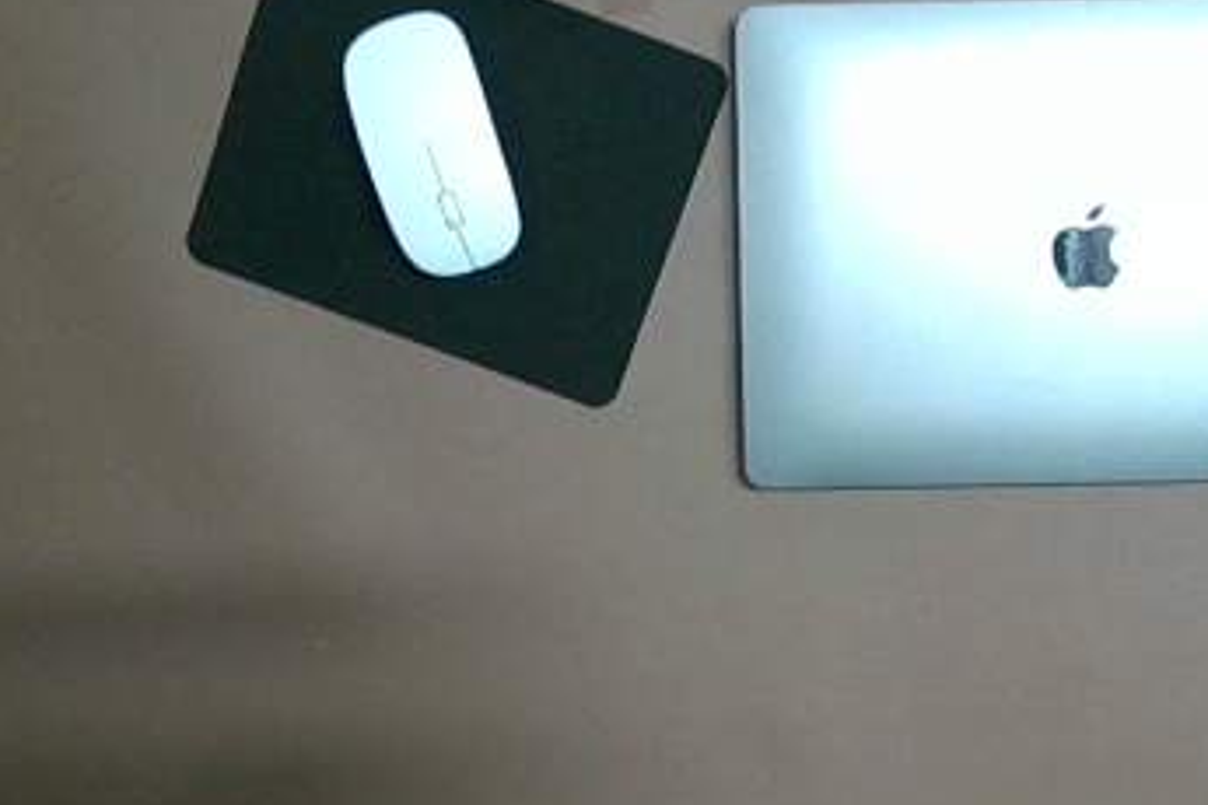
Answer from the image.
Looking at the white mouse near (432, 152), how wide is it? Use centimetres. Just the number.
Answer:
5.6
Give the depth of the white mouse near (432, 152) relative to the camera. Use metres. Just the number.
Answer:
0.584
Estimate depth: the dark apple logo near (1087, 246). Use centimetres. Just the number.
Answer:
60.1
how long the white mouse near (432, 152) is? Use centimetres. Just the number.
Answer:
11.3
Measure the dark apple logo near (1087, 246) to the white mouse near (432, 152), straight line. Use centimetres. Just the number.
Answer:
29.0
